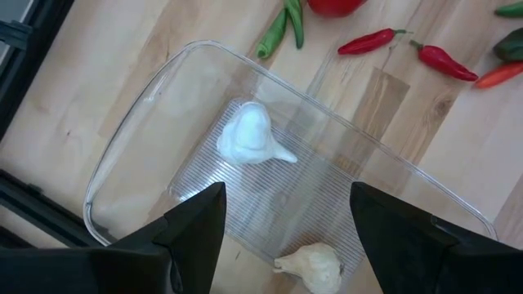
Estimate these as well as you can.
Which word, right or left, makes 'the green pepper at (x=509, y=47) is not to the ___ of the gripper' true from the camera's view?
left
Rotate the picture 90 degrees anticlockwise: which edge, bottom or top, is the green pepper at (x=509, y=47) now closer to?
top
